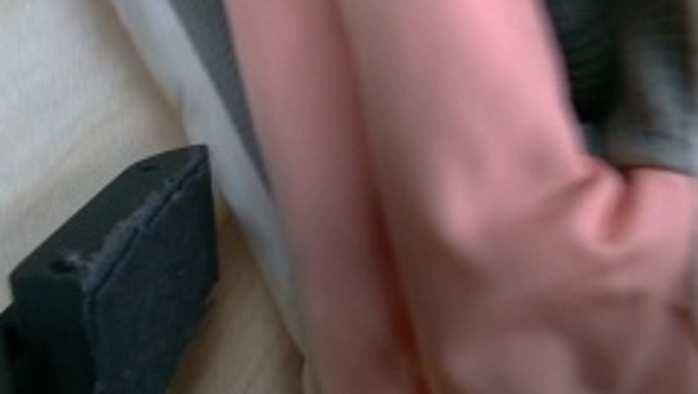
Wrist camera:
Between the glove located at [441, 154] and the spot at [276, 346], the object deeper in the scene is the spot at [276, 346].
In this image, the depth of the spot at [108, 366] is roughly 6.9 cm.
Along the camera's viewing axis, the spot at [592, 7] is 6.8 cm out.
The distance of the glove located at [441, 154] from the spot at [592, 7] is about 2.5 cm.
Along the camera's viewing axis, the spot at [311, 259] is 8.2 cm out.
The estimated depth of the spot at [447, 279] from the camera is 7.0 cm.
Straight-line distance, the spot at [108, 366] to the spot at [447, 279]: 3.7 cm.
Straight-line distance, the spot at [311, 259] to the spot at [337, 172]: 1.2 cm.
